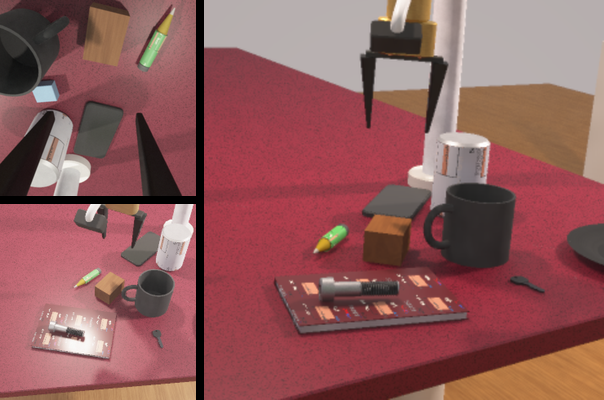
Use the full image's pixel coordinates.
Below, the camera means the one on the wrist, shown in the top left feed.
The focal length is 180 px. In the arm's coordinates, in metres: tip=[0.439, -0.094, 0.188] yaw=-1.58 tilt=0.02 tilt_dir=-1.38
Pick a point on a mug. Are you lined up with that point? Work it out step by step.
Mug: pixel (13, 55)
Where the gripper would land: (102, 61)
Error right in the image ≈ -0.135 m
Error up in the image ≈ -0.008 m (measured in the arm's xy plane; from this camera angle, the point appears above the landing spot)
Image right, in the arm's axes = (cos(yaw), sin(yaw)) = (cos(-1.58), sin(-1.58)) = (-0.009, -1.000)
Image up, in the arm's axes = (-sin(yaw), cos(yaw)) = (1.000, -0.009)
Move = error right × image right + error up × image up = -0.135 × (-0.009, -1.000) + (-0.008) × (1.000, -0.009) = (-0.007, 0.135) m
Target = tip + move = (0.439, -0.094) + (-0.007, 0.135) = (0.432, 0.041) m
Length of the move = √((-0.007)² + 0.135²) = 0.135 m
Lined up (within 0.02 m)? 0.135 ≥ 0.02, so no
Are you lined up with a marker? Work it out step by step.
Marker: pixel (155, 43)
Where the gripper would land: (102, 61)
Error right in the image ≈ 0.072 m
Error up in the image ≈ 0.016 m
Image right, in the arm's axes = (cos(yaw), sin(yaw)) = (cos(-1.58), sin(-1.58)) = (-0.009, -1.000)
Image up, in the arm's axes = (-sin(yaw), cos(yaw)) = (1.000, -0.009)
Move = error right × image right + error up × image up = 0.072 × (-0.009, -1.000) + 0.016 × (1.000, -0.009) = (0.015, -0.072) m
Target = tip + move = (0.439, -0.094) + (0.015, -0.072) = (0.454, -0.166) m
Length of the move = √(0.015² + (-0.072)²) = 0.074 m
Lined up (within 0.02 m)? 0.074 ≥ 0.02, so no
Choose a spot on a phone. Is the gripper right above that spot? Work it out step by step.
Phone: pixel (97, 129)
Where the gripper would land: (102, 61)
Error right in the image ≈ -0.016 m
Error up in the image ≈ -0.155 m
Image right, in the arm's axes = (cos(yaw), sin(yaw)) = (cos(-1.58), sin(-1.58)) = (-0.009, -1.000)
Image up, in the arm's axes = (-sin(yaw), cos(yaw)) = (1.000, -0.009)
Move = error right × image right + error up × image up = -0.016 × (-0.009, -1.000) + (-0.155) × (1.000, -0.009) = (-0.155, 0.017) m
Target = tip + move = (0.439, -0.094) + (-0.155, 0.017) = (0.284, -0.077) m
Length of the move = √((-0.155)² + 0.017²) = 0.156 m
Lined up (within 0.02 m)? 0.156 ≥ 0.02, so no
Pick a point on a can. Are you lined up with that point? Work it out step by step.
Can: pixel (52, 149)
Where the gripper would land: (102, 61)
Error right in the image ≈ -0.074 m
Error up in the image ≈ -0.121 m
Image right, in the arm's axes = (cos(yaw), sin(yaw)) = (cos(-1.58), sin(-1.58)) = (-0.009, -1.000)
Image up, in the arm's axes = (-sin(yaw), cos(yaw)) = (1.000, -0.009)
Move = error right × image right + error up × image up = -0.074 × (-0.009, -1.000) + (-0.121) × (1.000, -0.009) = (-0.120, 0.075) m
Target = tip + move = (0.439, -0.094) + (-0.120, 0.075) = (0.319, -0.019) m
Length of the move = √((-0.120)² + 0.075²) = 0.142 m
Lined up (within 0.02 m)? 0.142 ≥ 0.02, so no
